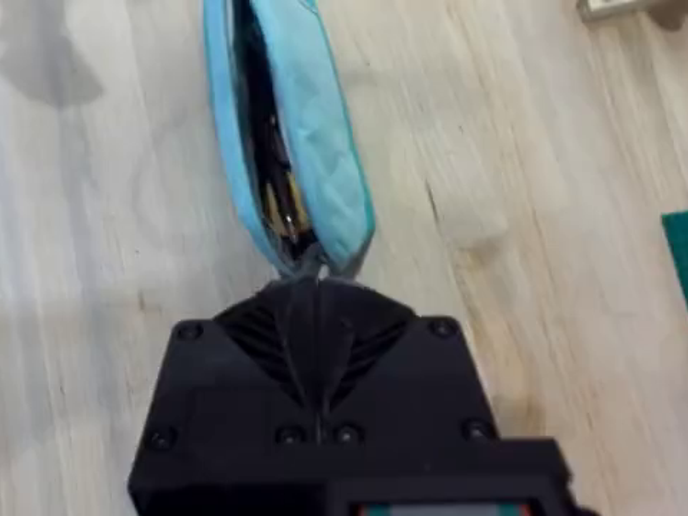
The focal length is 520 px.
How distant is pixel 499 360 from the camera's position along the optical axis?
34.9cm

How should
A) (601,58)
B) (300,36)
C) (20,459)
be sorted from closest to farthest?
(300,36), (20,459), (601,58)

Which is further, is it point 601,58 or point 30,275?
point 601,58

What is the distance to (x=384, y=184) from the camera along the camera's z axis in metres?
0.366

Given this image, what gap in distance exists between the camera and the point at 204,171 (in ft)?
1.196

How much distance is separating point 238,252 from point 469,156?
0.174m

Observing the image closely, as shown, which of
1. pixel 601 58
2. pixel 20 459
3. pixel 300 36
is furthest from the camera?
pixel 601 58

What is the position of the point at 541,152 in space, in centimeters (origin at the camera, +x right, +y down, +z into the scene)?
(13.7, -7.4, 37.3)

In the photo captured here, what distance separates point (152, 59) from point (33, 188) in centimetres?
12.7

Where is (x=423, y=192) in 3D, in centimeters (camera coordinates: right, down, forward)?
(5.4, -4.5, 36.6)

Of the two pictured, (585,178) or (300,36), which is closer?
(300,36)

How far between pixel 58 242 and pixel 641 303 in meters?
0.396

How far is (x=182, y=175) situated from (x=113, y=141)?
57 millimetres

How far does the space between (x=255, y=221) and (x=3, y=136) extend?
9.04 inches

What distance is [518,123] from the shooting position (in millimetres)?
376

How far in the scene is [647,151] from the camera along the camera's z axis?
376 millimetres

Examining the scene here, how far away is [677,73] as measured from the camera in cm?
38.6

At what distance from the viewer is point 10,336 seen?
342 mm

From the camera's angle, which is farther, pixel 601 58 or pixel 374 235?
pixel 601 58

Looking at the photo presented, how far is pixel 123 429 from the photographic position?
33.4 cm

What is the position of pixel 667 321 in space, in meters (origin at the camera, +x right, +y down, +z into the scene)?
(0.211, 0.042, 0.356)

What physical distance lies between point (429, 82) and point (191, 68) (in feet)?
0.569

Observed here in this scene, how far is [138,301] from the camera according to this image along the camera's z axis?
0.348 meters
